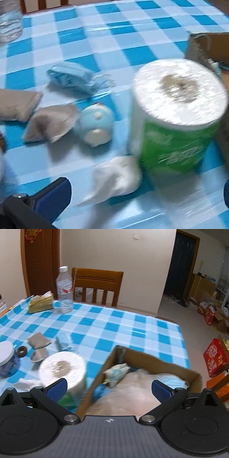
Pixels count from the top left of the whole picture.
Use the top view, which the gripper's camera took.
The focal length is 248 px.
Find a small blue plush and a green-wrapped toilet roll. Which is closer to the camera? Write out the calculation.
Small blue plush: pixel (96, 123), depth ≈ 27.3 cm
Green-wrapped toilet roll: pixel (180, 112), depth ≈ 21.9 cm
Depths: 21.9 < 27.3
Closer to the camera: green-wrapped toilet roll
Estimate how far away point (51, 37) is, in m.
0.46
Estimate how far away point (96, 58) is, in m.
0.42
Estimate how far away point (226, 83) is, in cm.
38.6
